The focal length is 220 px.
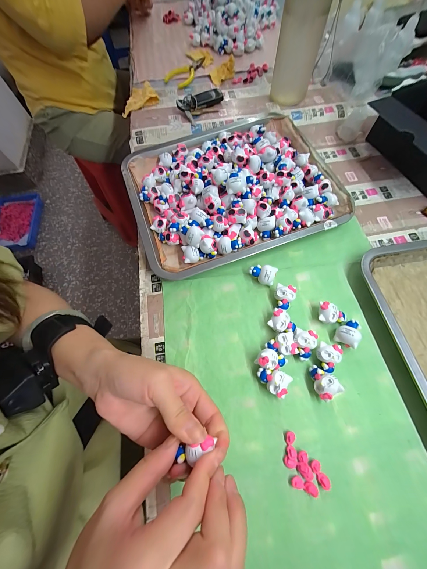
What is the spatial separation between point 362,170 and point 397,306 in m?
0.245

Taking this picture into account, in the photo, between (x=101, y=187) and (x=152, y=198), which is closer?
(x=152, y=198)

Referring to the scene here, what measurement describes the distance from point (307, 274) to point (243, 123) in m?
0.308

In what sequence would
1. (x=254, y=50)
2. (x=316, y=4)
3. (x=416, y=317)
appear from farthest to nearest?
(x=254, y=50)
(x=316, y=4)
(x=416, y=317)

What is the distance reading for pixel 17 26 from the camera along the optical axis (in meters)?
0.529

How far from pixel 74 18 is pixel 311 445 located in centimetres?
90.9

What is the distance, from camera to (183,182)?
33.4 centimetres

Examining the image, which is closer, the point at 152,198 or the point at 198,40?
the point at 152,198

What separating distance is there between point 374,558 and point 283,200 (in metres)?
0.395

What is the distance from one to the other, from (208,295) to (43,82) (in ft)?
2.791

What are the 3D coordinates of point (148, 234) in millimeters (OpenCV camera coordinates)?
(-96, -72, 323)

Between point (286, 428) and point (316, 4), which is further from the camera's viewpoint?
point (316, 4)

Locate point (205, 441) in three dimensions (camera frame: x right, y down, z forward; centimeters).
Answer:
(-0.6, 11.3, 15.8)

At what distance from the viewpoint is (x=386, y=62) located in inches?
13.96

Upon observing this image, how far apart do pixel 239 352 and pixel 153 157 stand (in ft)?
1.189

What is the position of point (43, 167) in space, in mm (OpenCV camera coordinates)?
(-1247, -860, 1626)

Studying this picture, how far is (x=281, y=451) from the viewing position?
22.3 cm

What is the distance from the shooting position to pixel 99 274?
1194 mm

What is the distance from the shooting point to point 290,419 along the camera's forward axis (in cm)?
23.5

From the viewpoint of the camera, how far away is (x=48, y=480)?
0.756ft

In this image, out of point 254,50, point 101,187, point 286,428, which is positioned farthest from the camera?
point 101,187

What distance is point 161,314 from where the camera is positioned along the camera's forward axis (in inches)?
11.41

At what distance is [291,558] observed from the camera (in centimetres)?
19.2
